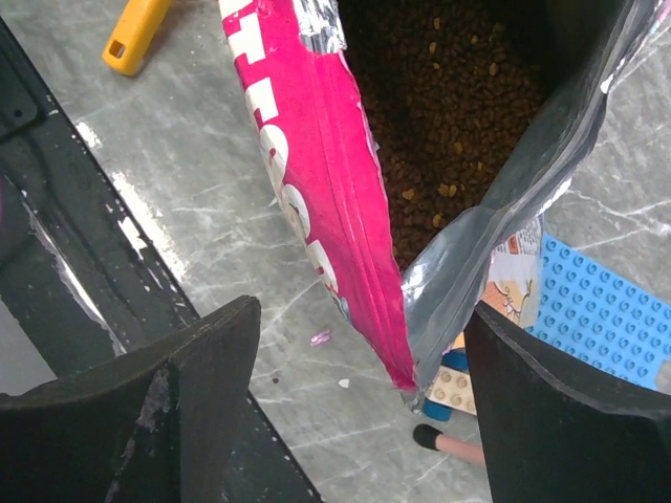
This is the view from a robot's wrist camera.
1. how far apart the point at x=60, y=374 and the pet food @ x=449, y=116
0.379 m
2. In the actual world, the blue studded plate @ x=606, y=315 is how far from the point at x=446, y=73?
0.277 m
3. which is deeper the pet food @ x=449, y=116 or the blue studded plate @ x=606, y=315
the blue studded plate
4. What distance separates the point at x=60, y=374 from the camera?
0.395 m
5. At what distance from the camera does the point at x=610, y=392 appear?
0.069 m
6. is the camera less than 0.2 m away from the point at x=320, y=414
no
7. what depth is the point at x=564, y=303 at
0.414 m
